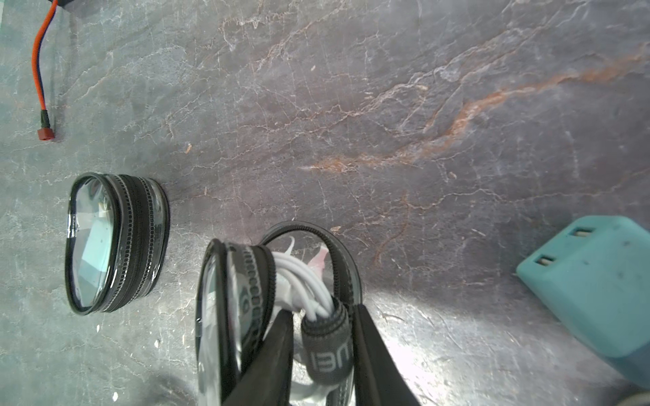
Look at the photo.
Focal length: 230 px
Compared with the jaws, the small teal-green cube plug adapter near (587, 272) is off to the right.
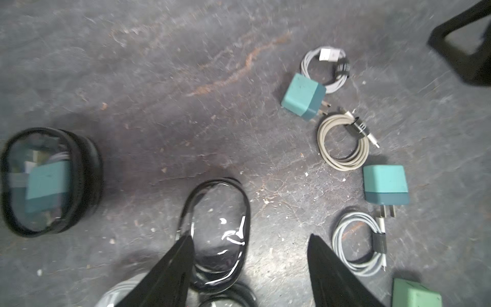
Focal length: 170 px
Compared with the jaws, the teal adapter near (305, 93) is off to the right.
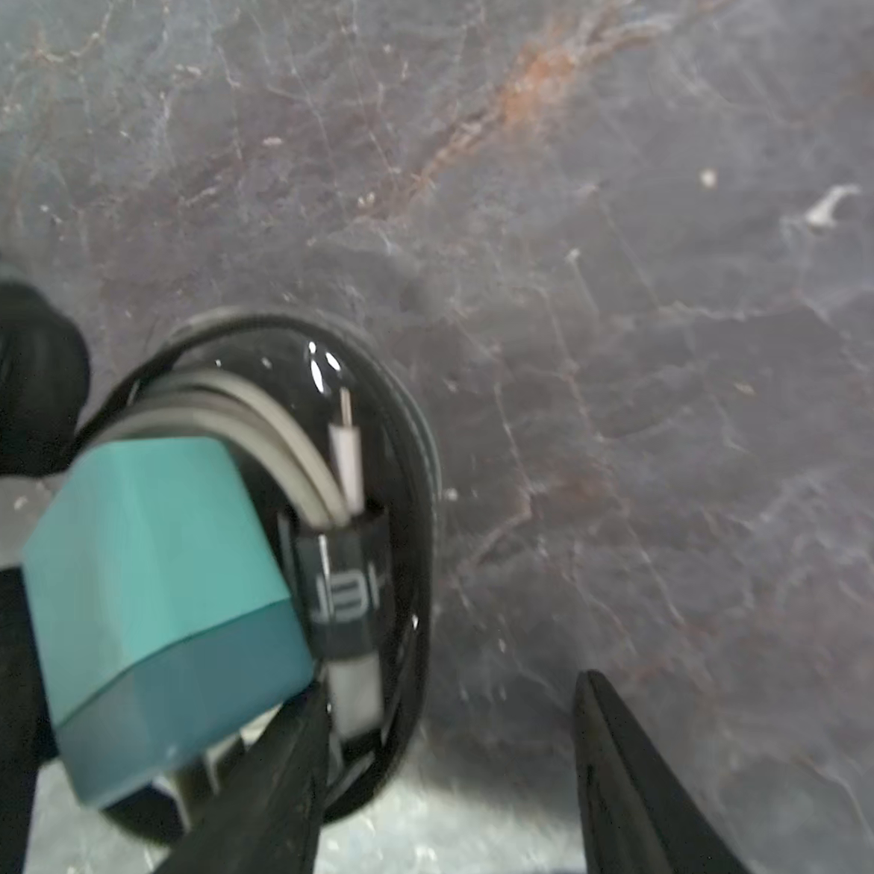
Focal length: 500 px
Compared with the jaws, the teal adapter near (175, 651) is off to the left.
